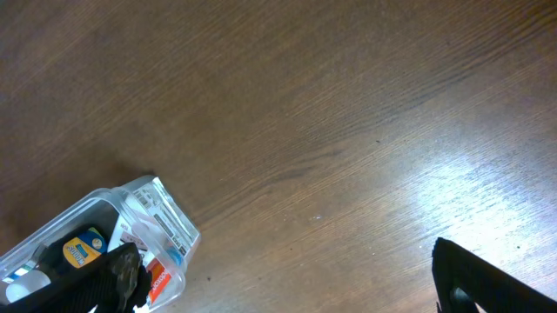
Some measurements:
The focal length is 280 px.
State the lateral offset of the container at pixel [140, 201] with respect to the gripper tips.
left by 0.15 m
what's the forward distance to the container from the fingertips along the gripper's axis
0.18 m
